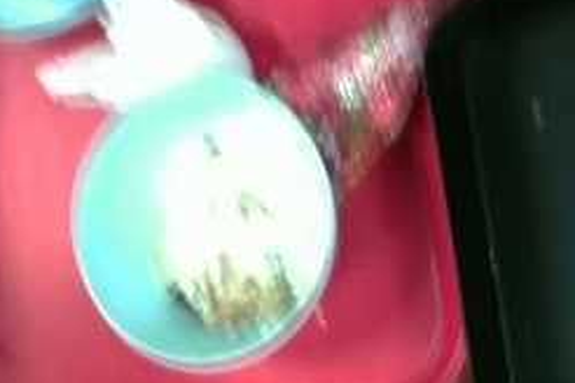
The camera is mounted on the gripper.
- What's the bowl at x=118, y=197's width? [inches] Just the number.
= 5
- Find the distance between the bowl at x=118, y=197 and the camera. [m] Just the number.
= 0.35
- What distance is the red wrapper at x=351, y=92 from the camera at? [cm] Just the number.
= 31
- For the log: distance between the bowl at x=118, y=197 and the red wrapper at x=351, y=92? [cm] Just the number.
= 11
